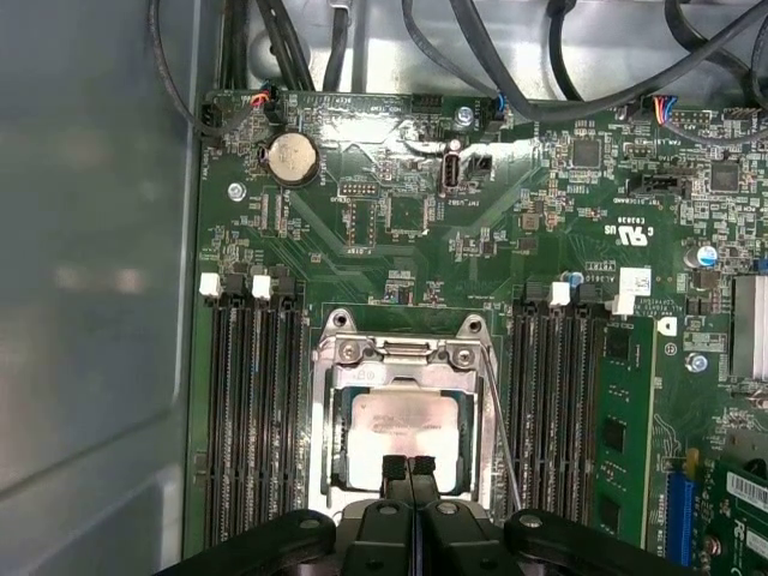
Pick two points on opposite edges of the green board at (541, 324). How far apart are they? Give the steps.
True size ≈ 22.3 cm
Edge pixels: (195, 324), (730, 324)
Apparent size = 730 - 195 = 535 px
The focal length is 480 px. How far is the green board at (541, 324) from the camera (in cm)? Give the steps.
Depth = focal length * true size / apparent size = 480 * 22.3 / 535 = 20.0 cm
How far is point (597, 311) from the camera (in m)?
0.189
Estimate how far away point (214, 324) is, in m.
0.196
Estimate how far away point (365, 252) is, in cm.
19.9
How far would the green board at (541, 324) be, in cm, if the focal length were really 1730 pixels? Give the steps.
Depth = focal length * true size / apparent size = 1730 * 22.3 / 535 = 72.1 cm
